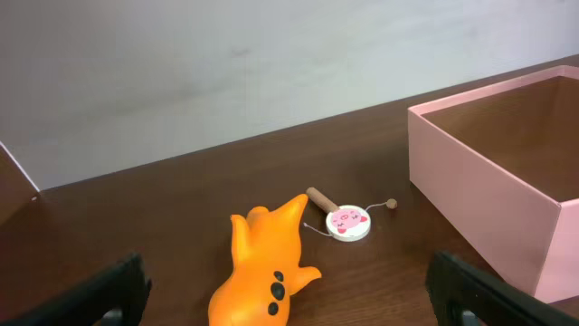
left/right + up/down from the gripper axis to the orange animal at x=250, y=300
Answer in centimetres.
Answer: Go 2.9cm to the left and 10.9cm down.
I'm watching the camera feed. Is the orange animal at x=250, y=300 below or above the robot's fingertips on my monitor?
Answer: In the picture, the orange animal at x=250, y=300 is below the robot's fingertips.
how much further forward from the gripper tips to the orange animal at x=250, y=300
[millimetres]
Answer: Something like 76mm.
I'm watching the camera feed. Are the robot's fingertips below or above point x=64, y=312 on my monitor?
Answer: In the picture, the robot's fingertips are above point x=64, y=312.
